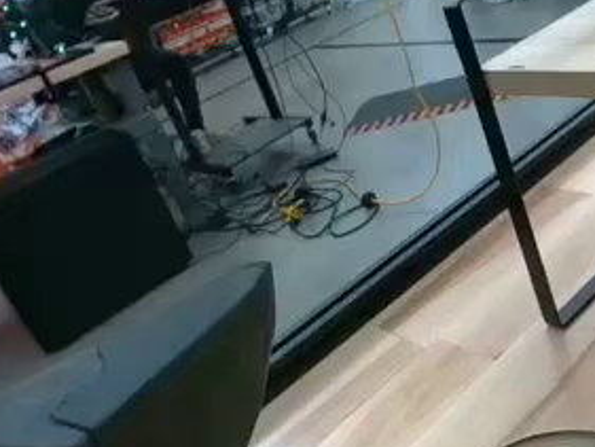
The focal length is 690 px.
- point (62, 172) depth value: 7.7 feet.
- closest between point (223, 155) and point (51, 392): Point (51, 392).
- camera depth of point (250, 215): 9.6 feet.
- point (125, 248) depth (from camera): 8.3 feet.
